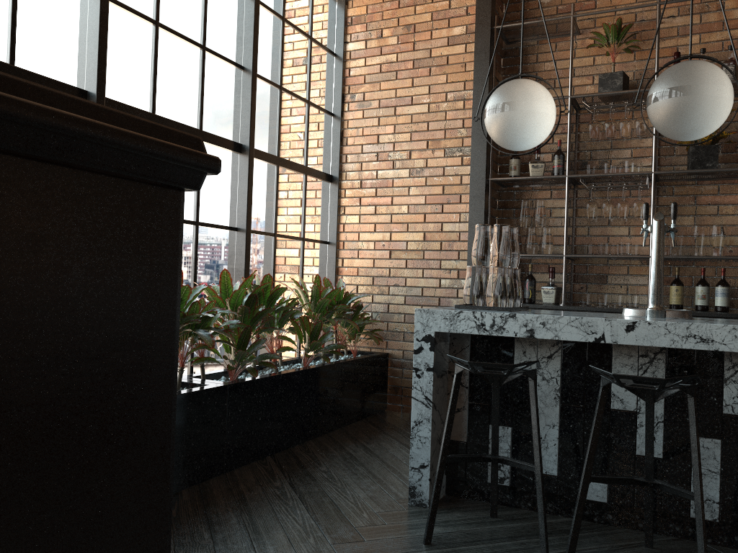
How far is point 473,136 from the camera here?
4831 mm

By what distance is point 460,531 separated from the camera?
2.62 m

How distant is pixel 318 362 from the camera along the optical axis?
462 cm

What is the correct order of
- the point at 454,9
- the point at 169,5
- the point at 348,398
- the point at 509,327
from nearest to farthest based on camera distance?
the point at 509,327 < the point at 169,5 < the point at 348,398 < the point at 454,9

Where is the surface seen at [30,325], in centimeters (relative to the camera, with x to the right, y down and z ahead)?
(-28, 4, 53)

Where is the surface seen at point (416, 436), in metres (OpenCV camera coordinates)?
(0.22, 0.73, 2.91)

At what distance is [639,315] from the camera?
9.35 ft

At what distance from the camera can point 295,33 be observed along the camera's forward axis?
4821 millimetres

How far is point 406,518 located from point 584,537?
2.40 feet

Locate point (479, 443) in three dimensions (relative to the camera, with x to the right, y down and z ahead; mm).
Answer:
(518, 781, 2992)

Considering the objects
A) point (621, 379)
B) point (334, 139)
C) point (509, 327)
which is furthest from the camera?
point (334, 139)

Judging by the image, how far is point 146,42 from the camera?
350 cm

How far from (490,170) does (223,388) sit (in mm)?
2659

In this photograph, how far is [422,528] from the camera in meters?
2.64

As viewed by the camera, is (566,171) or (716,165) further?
(566,171)

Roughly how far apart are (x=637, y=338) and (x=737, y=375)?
44 centimetres

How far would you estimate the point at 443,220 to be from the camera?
4928 mm

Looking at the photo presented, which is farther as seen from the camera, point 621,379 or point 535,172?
point 535,172

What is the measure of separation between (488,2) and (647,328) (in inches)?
127

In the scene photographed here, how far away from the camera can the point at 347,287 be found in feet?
17.3

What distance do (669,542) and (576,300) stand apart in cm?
248

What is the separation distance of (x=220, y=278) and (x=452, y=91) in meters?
2.46

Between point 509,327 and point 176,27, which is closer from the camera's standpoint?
point 509,327
